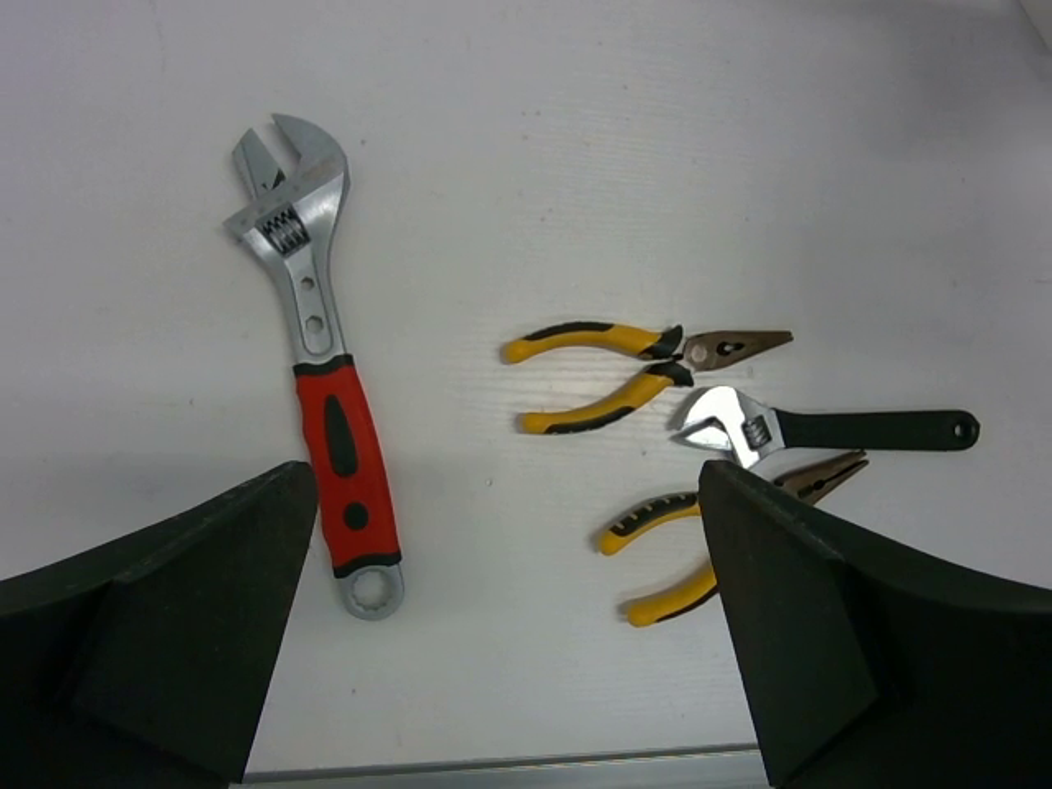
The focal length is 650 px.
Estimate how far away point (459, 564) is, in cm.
33.3
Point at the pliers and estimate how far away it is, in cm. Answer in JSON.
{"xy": [707, 352], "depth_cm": 34.8}
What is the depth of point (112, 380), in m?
0.310
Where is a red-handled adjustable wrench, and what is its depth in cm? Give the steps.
Location: (286, 226)
Opposite edges: (276, 115), (339, 584)
Apparent span = √((339 − 276)² + (584 − 115)²) = 473 px
True span ≈ 23.3 cm
Depth = focal length × true span ÷ apparent span = 650 × 23.3 ÷ 473 = 32.0 cm
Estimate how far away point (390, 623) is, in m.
0.328
